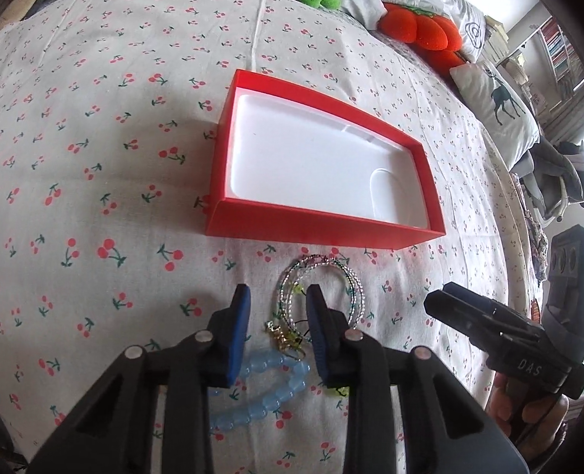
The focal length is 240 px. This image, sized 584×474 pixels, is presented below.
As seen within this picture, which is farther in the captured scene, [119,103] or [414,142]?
[414,142]

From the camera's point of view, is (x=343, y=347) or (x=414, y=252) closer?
(x=343, y=347)

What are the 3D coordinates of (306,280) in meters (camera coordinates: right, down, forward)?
(0.010, 0.030, 0.159)

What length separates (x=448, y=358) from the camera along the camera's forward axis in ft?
0.66

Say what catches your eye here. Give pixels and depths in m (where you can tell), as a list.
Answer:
- deer-print pillow [505, 104]
- small gold charm [282, 336]: 0.140 m
- light-blue bead bracelet [264, 393]
- white liner [319, 162]: 0.150 m

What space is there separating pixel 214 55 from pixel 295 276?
0.23m

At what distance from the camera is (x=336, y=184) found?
0.15 meters

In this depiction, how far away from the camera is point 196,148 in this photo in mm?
146

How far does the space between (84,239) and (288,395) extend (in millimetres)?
159

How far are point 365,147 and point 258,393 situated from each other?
0.636 feet

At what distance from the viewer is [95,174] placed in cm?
10.8

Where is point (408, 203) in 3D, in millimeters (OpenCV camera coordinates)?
(98, -28, 180)

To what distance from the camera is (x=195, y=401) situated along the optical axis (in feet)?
0.16

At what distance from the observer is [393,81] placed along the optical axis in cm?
30.0

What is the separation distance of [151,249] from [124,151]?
7.2 centimetres

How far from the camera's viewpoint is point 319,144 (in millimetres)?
152

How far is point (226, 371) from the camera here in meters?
0.06

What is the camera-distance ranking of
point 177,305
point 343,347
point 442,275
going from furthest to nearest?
point 442,275 > point 177,305 > point 343,347
